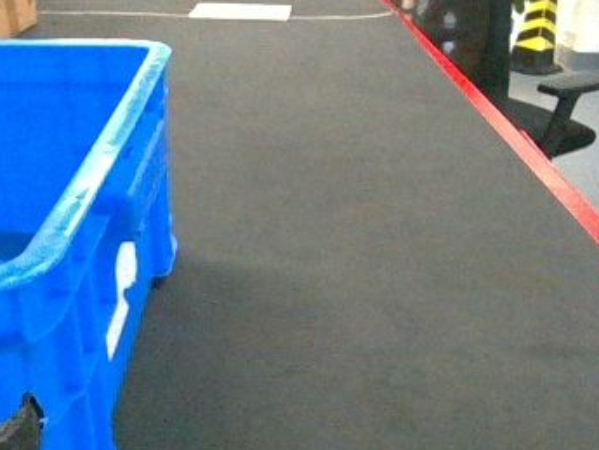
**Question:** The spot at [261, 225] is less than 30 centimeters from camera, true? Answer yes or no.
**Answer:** No

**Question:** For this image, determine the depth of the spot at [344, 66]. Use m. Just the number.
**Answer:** 1.144

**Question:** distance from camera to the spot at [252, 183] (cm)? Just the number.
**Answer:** 72.3

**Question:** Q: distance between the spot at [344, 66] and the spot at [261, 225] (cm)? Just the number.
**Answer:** 57.7

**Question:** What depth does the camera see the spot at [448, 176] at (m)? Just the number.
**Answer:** 0.766

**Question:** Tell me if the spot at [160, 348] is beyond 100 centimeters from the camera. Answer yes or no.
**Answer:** No

